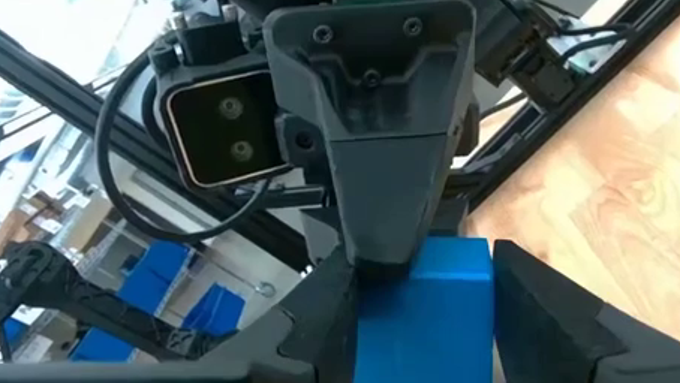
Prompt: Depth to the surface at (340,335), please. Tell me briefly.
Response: I'd say 0.08 meters.

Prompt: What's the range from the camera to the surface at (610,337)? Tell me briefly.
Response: The surface at (610,337) sits about 0.06 meters away.

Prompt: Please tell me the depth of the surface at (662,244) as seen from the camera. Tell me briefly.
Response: Approximately 0.33 meters.

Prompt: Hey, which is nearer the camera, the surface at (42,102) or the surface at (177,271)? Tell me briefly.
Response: The surface at (42,102).

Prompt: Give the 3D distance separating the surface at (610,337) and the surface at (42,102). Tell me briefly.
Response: I get 0.65 meters.

